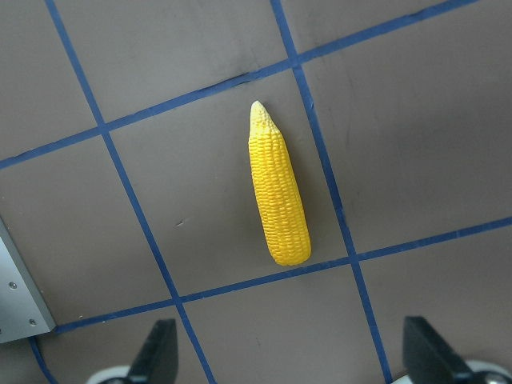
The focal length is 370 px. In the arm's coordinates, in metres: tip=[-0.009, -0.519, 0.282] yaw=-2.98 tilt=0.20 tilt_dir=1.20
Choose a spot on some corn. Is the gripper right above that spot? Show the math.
Corn: at (278, 198)
Where the gripper would land: (293, 182)
Gap right in the image: about -0.017 m
Gap up in the image: about -0.015 m
Image right, in the arm's axes = (cos(yaw), sin(yaw)) = (cos(-2.98), sin(-2.98)) = (-0.987, -0.161)
Image up, in the arm's axes = (-sin(yaw), cos(yaw)) = (0.161, -0.987)
Move = gap right * image right + gap up * image up = -0.017 * (-0.987, -0.161) + (-0.015) * (0.161, -0.987) = (0.014, 0.018) m
Goal = tip + move = (-0.009, -0.519) + (0.014, 0.018) = (0.005, -0.501) m
Distance to move = sqrt(0.014^2 + 0.018^2) = 0.023 m
Lined up (within 0.02 m)? 0.023 >= 0.02, so no
